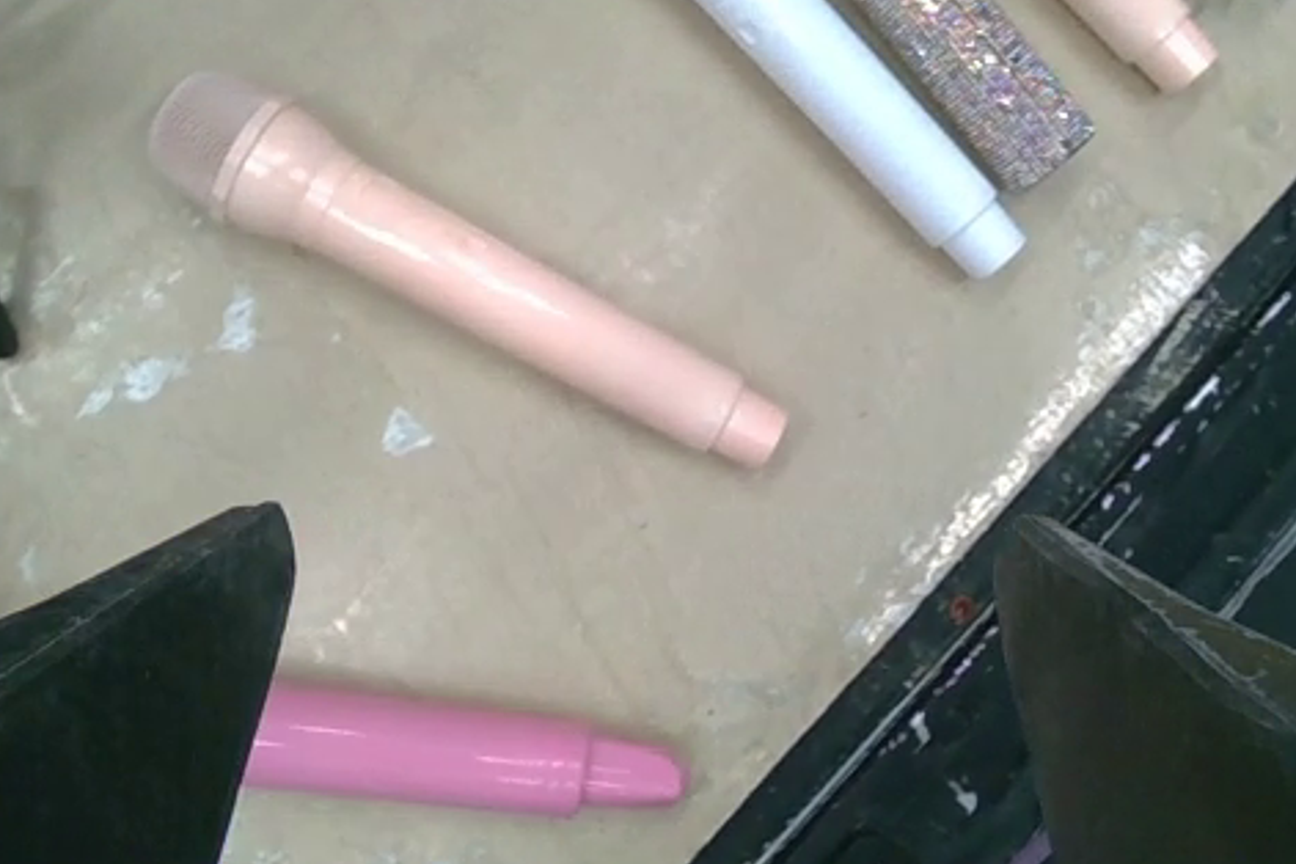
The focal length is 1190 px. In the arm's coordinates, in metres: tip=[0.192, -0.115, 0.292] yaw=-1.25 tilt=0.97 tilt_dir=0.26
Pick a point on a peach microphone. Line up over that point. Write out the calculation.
Peach microphone: at (243, 152)
Where the gripper would land: (604, 506)
Offset right in the picture ≈ -0.118 m
Offset up in the picture ≈ 0.112 m
Picture right, in the arm's axes = (cos(yaw), sin(yaw)) = (cos(-1.25), sin(-1.25)) = (0.315, -0.949)
Picture up, in the arm's axes = (-sin(yaw), cos(yaw)) = (0.949, 0.315)
Move = offset right × picture right + offset up × picture up = -0.118 × (0.315, -0.949) + 0.112 × (0.949, 0.315) = (0.069, 0.147) m
New position = tip + move = (0.192, -0.115) + (0.069, 0.147) = (0.261, 0.032) m
Length of the move = √(0.069² + 0.147²) = 0.162 m
Lined up before moving (within 0.02 m)? 0.162 ≥ 0.02, so no
